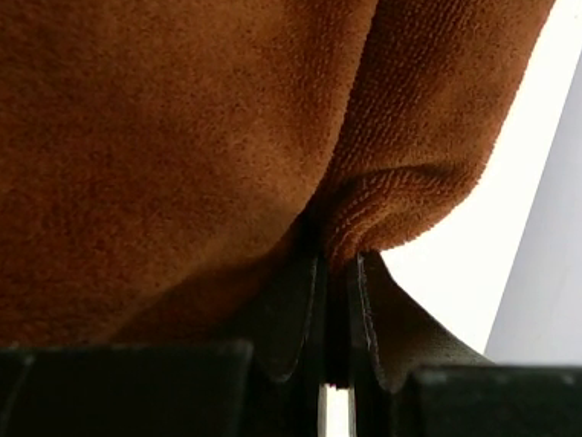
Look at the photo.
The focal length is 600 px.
How far is pixel <136, 153> from me, looking through this camera? Measure in millimeters. Roughly is fine. Tell me briefly. Somewhere near 87mm.
Give me the range from the camera to pixel <413, 262>. Measure in millimeters. Roughly is fine. Tell me briefly. Roughly 262mm from the viewpoint.
Please determine whether pixel <93, 240> is closer to the camera than pixel <494, 268>. Yes or no? yes
What's nearer the camera in this picture, pixel <77, 126> or pixel <223, 126>? Tell me briefly. Closer: pixel <77, 126>
Guess how far pixel <135, 139> is from the lens. Measure in millimeters. Roughly is fine. Tell me briefly. Estimated at 87mm.
